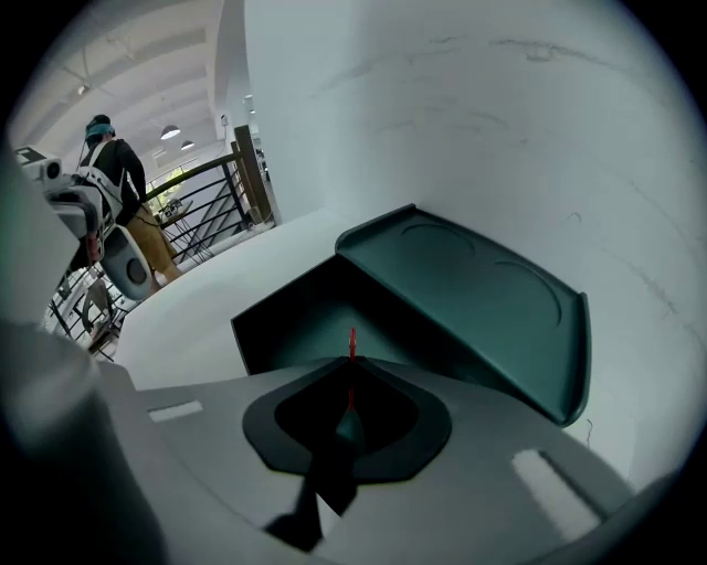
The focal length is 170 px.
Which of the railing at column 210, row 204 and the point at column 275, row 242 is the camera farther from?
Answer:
the railing at column 210, row 204
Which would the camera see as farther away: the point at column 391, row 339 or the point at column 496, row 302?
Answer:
the point at column 391, row 339
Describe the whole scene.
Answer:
A wide fisheye view looks past a grey gripper mount toward an open dark green container on a white surface, next to a pale wall. In the background on the left, a person stands near a dark railing in a bright room with hanging lamps. Some white and grey equipment is beside the person.
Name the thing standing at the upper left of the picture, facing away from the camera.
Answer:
It is a person in a dark top and tan pants, with straps across their back.
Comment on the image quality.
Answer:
Strong fisheye distortion with dark corners and slightly soft detail.
